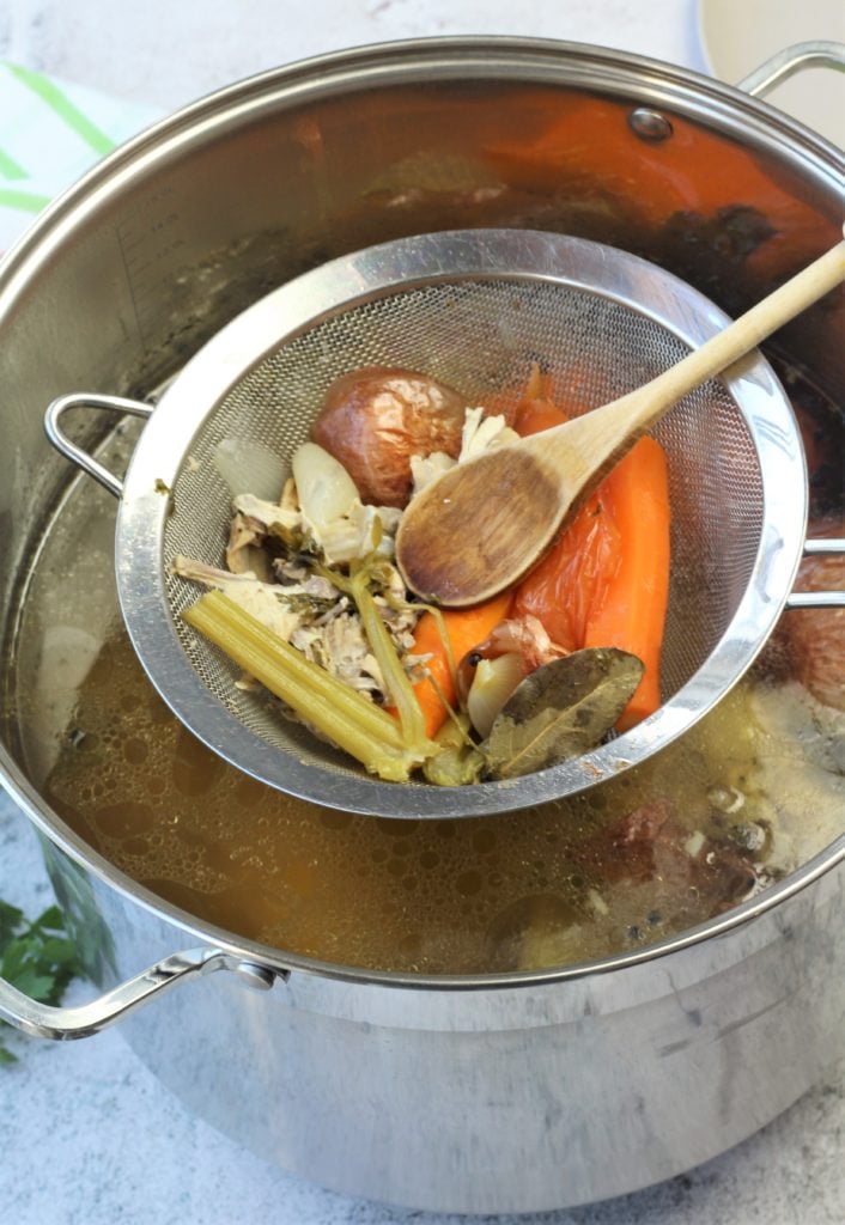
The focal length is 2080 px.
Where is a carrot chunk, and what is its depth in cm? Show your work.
Location: (459, 645)
Edge pixels: (426, 733), (503, 592)
Apparent size = √((503 - 426)² + (733 - 592)²) = 161 px
Physical size ≈ 4.8 cm
Depth = focal length · physical size / apparent size = 2080 · 4.8 / 161 = 62.0 cm
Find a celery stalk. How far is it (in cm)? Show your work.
Location: (305, 687)
Edge pixels: (198, 602), (411, 768)
Apparent size = √((411 - 198)² + (768 - 602)²) = 270 px
Physical size ≈ 7.8 cm
Depth = focal length · physical size / apparent size = 2080 · 7.8 / 270 = 60.1 cm
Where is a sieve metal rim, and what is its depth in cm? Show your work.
Location: (360, 290)
Edge pixels: (120, 568), (797, 431)
Apparent size = √((797 - 120)² + (568 - 431)²) = 691 px
Physical size ≈ 20.5 cm
Depth = focal length · physical size / apparent size = 2080 · 20.5 / 691 = 61.7 cm
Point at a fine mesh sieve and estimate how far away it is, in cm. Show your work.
Location: (475, 353)
Edge pixels: (119, 518), (794, 432)
Apparent size = √((794 - 119)² + (518 - 432)²) = 680 px
Physical size ≈ 21.0 cm
Depth = focal length · physical size / apparent size = 2080 · 21.0 / 680 = 64.2 cm
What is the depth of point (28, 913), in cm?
67.7
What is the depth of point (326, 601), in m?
0.62
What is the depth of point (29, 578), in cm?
66.5
